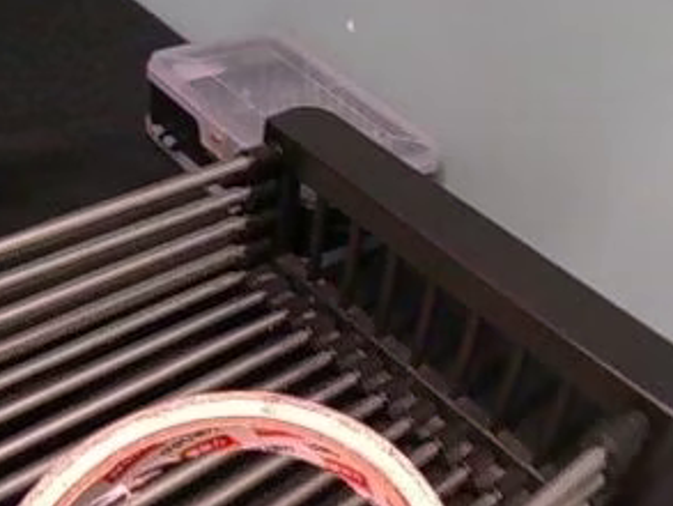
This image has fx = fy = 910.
Tell me which of the point at column 586, row 224 and the point at column 531, row 350 is more distant from the lens.
[a] the point at column 586, row 224
[b] the point at column 531, row 350
a
Tell me which of the point at column 522, row 187 and the point at column 508, row 410 is more distant from the lens.
[a] the point at column 508, row 410
[b] the point at column 522, row 187
b
From this vantage point, how far off is the point at column 306, row 353?
[a] 82cm
[b] 40cm
b
So how far away from us is the point at column 88, row 396 in this picture?
[a] 37cm
[b] 81cm
[c] 17cm
[d] 8cm
a
How far from the camera would you say the point at column 586, row 81 is?
[a] 56cm
[b] 39cm
b
what is distance between the point at column 88, row 396 and the point at column 531, row 350
[a] 26cm
[b] 38cm
[c] 18cm
c
what's the real distance the point at column 586, row 224 to the point at column 508, row 410
[a] 11cm
[b] 16cm
a
How far from the point at column 586, row 81 is the point at column 306, row 353?
[a] 78cm
[b] 17cm
[c] 8cm
[d] 37cm
b
